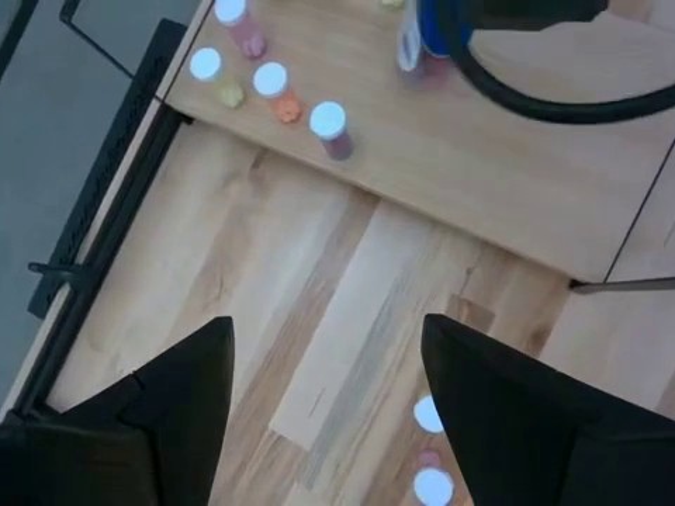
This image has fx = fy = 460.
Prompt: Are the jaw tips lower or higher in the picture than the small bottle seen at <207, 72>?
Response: Lower

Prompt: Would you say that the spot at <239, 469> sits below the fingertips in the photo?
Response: Yes

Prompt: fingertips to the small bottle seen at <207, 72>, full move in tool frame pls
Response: Left: 0.073 m, up: 0.071 m, forward: 0.290 m

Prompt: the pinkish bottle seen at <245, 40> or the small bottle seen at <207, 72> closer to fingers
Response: The small bottle

